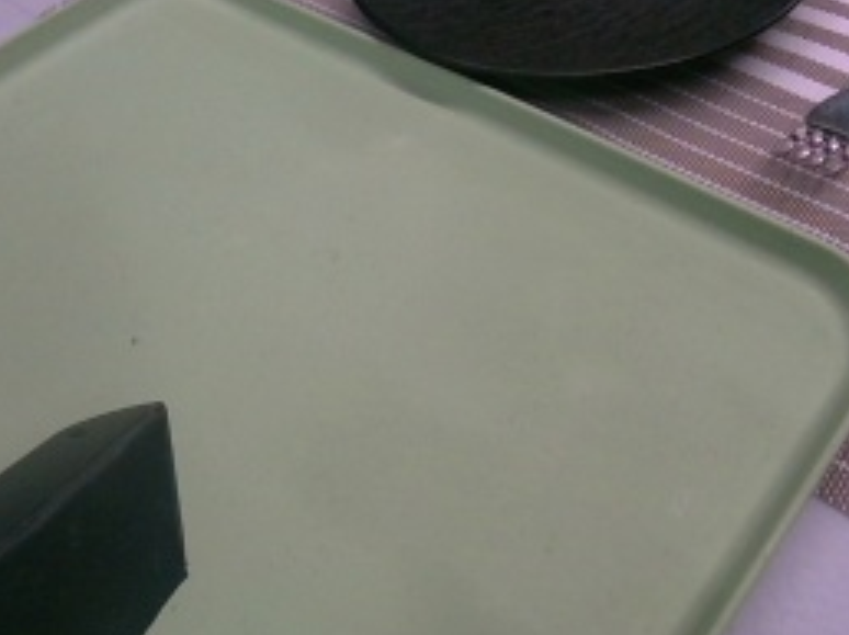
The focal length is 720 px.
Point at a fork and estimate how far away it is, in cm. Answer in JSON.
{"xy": [824, 146], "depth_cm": 26.4}
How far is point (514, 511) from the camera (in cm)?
19.7
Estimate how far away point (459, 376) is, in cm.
22.1
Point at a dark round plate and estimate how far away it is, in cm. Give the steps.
Pixel: (495, 31)
Opposite edges: (389, 34), (755, 34)
Size in pixels = 755 - 389 = 366 px
Physical size ~ 14.4 cm
Distance = focal length * physical size / size in pixels = 720 * 14.4 / 366 = 28.3 cm
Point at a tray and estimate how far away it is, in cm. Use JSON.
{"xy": [508, 363], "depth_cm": 22.3}
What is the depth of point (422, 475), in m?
0.205
